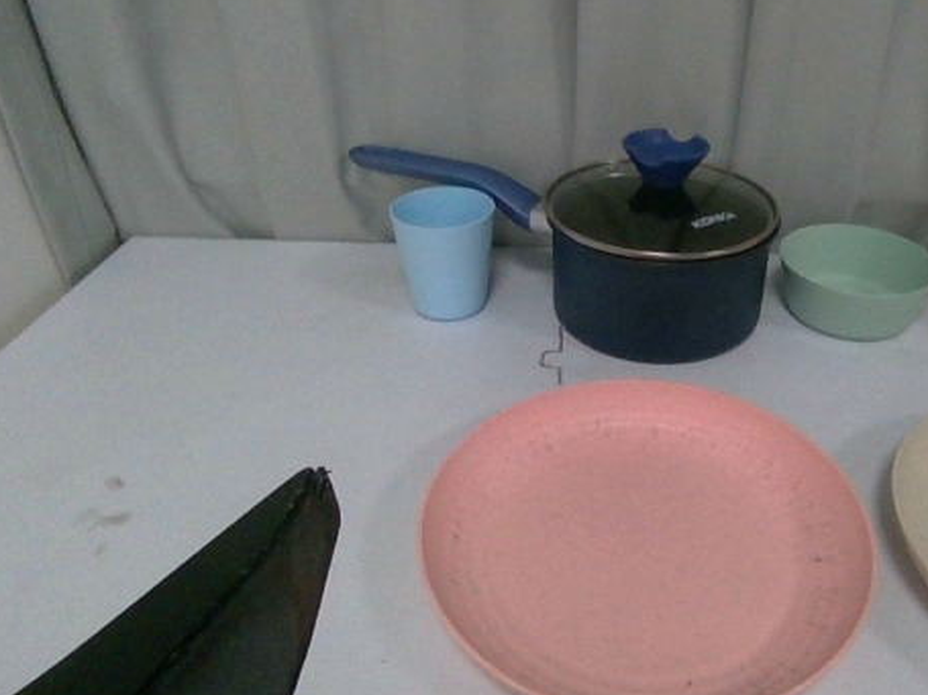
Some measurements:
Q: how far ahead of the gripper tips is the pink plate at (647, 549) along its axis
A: 23.0 cm
